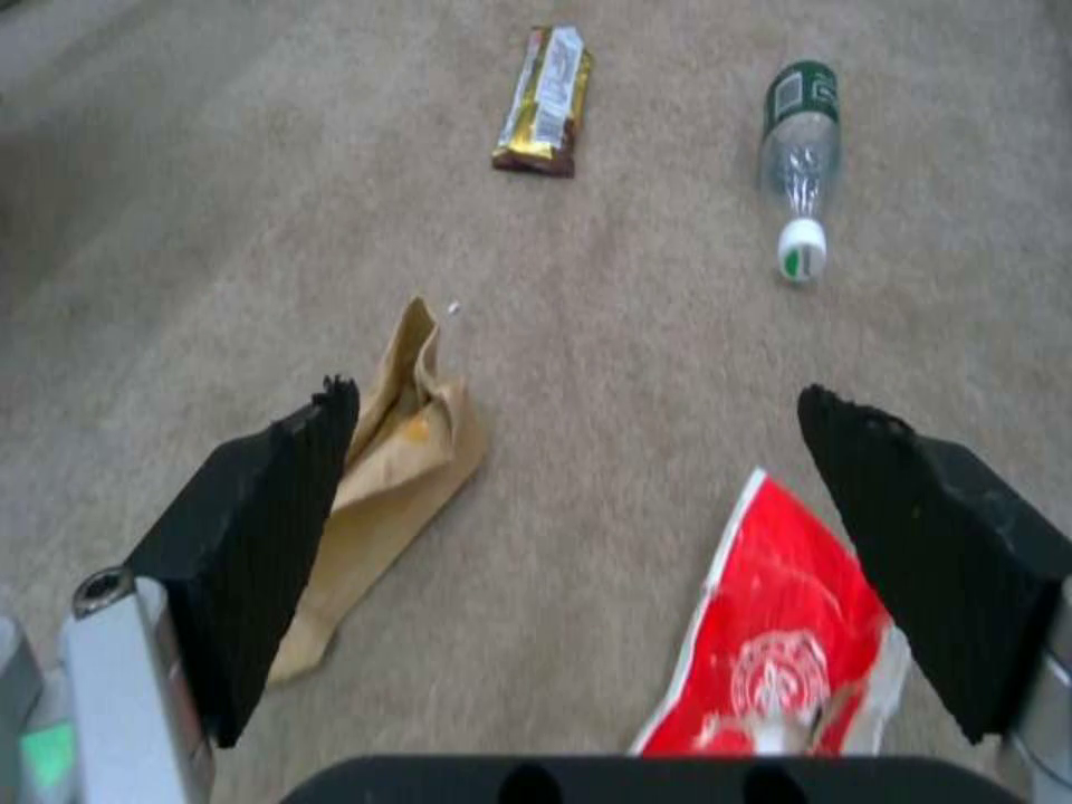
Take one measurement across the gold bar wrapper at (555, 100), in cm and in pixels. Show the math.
Actual size ≈ 6.8 cm
Opposite edges: (513, 93), (584, 106)
Apparent size = √((584 − 513)² + (106 − 93)²) = 72 px
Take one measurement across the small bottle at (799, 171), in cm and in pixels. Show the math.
Actual size ≈ 5.8 cm
Opposite edges: (758, 169), (835, 173)
Apparent size = √((835 − 758)² + (173 − 169)²) = 77 px
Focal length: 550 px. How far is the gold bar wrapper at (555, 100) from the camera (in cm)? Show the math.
Distance from the camera = focal length × actual size ÷ apparent size = 550 × 6.8 ÷ 72 = 51.9 cm
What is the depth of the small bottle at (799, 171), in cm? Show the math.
Distance from the camera = focal length × actual size ÷ apparent size = 550 × 5.8 ÷ 77 = 41.4 cm
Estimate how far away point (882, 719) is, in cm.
20.3
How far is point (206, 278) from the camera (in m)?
0.419
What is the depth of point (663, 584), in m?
0.298
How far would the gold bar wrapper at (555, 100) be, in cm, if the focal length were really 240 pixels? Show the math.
Distance from the camera = focal length × actual size ÷ apparent size = 240 × 6.8 ÷ 72 = 22.7 cm
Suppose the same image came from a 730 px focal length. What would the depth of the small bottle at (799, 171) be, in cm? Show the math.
Distance from the camera = focal length × actual size ÷ apparent size = 730 × 5.8 ÷ 77 = 55.0 cm
